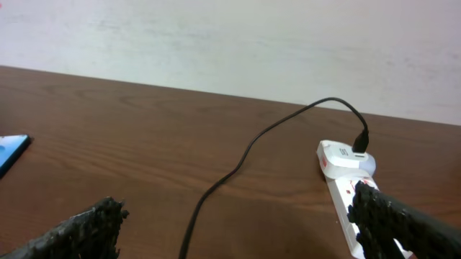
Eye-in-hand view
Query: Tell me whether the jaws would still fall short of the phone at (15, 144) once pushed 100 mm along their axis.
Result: Yes.
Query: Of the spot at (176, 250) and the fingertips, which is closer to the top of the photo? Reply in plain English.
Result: The fingertips are closer to the top edge than the spot at (176, 250).
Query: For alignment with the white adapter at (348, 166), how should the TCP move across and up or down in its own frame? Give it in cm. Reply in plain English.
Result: The alignment correction needed for the white adapter at (348, 166) in the gripper's own frame is 16.1 cm right and 10.7 cm down.
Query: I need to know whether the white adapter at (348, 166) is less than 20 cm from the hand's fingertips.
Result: No.
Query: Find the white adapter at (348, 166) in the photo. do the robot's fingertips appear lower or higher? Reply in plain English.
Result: The robot's fingertips are lower in the photo.
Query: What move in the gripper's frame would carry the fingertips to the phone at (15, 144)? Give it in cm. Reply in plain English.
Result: Measured from the fingertips in the end effector's frame, the phone at (15, 144) lies 33.8 cm left, 10.3 cm down and 24.8 cm forward.
